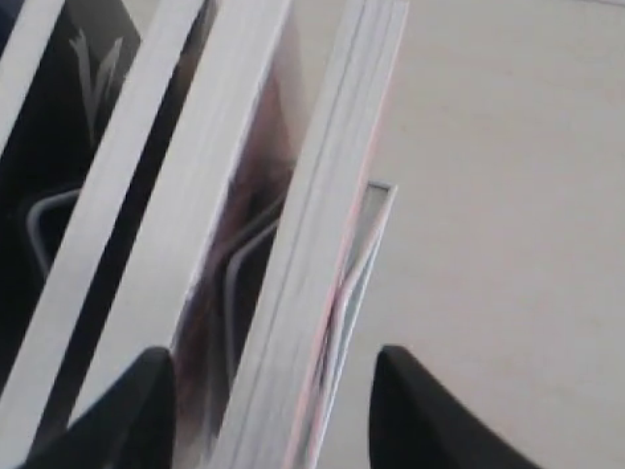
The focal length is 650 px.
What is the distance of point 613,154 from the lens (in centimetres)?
37.0

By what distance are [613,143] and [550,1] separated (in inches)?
3.75

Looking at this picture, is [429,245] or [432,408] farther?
[429,245]

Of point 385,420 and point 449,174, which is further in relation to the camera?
point 449,174

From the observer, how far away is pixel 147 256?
0.158 metres

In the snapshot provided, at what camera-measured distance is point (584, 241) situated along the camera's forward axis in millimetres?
360

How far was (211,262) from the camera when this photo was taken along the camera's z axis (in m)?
0.167

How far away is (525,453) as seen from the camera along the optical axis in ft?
1.101

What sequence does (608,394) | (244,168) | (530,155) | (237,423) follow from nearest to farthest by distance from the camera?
(237,423) < (244,168) < (608,394) < (530,155)

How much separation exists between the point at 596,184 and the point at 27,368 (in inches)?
12.36

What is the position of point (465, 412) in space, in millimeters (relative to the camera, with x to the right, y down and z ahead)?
(22, 26, 97)

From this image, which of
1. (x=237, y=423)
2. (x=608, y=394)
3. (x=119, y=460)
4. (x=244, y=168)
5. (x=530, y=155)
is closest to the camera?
(x=119, y=460)

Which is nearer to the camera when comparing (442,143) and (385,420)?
(385,420)

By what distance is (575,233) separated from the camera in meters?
0.361

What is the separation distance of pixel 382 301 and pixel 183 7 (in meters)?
0.219

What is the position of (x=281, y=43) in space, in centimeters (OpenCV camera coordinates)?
(-0.9, -5.3, 17.8)

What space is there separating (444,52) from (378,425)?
32.3 cm

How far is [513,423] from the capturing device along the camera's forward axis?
340 millimetres

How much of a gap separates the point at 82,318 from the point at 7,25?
129mm

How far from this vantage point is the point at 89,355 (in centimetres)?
16.3

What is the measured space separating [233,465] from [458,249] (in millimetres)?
245

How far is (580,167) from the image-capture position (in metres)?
0.370

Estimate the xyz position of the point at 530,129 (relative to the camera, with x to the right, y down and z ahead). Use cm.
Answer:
(12.3, -6.0, 37.9)
